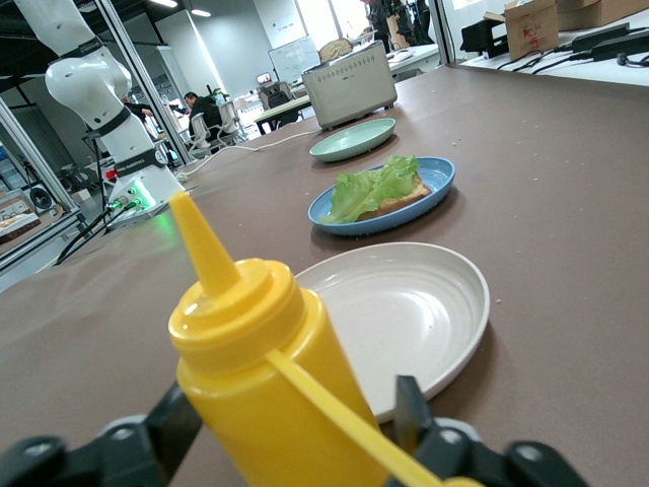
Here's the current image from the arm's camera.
How far is the lettuce in front of your fingers, counting only the direction they point? Use cm. Answer: 33.7 centimetres
The blue plate @ <436, 171> left of the gripper? Answer: no
Distance from the jaw tips to the blue plate @ <436, 171> along the approach axis? Use cm. Answer: 37.8 centimetres
Which way, and how far, should the hand shift sideways to be centered on the yellow bottle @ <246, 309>? Use cm. Answer: 1.1 centimetres to the left
What lateral offset separates the lettuce from the gripper's fingertips? Use cm. Answer: 5.7 centimetres to the right
